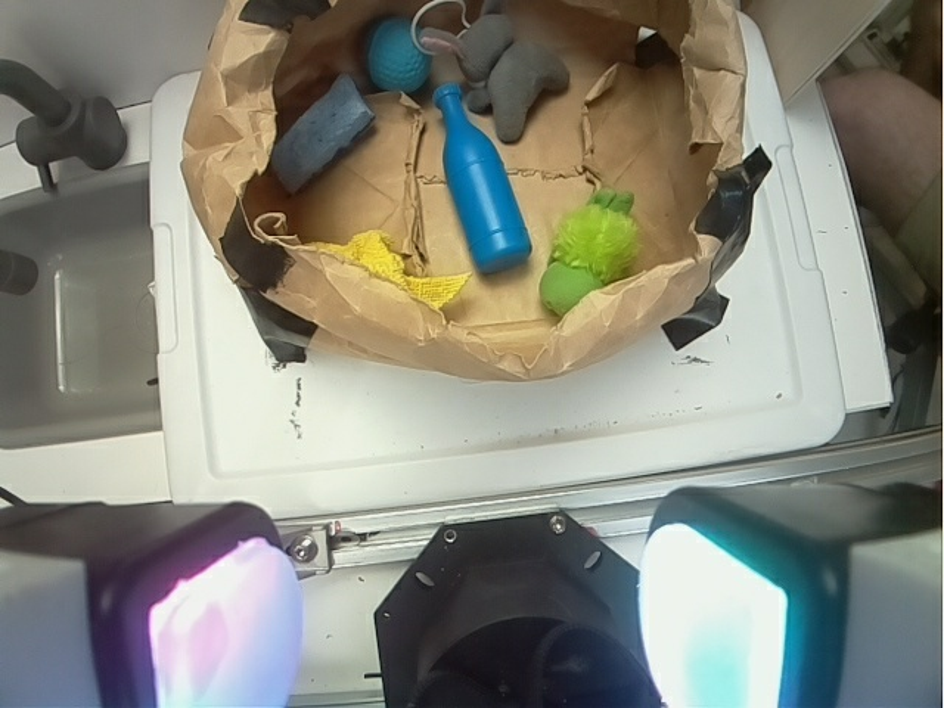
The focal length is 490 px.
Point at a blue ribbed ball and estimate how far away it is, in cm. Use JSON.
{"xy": [397, 55], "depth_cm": 26.4}
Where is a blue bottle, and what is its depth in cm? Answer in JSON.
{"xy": [481, 176], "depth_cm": 26.3}
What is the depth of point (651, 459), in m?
0.28
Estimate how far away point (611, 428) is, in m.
0.28
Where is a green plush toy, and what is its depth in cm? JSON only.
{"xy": [590, 251], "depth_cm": 25.0}
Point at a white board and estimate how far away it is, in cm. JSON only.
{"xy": [487, 413], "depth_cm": 28.1}
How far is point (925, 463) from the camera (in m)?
0.27
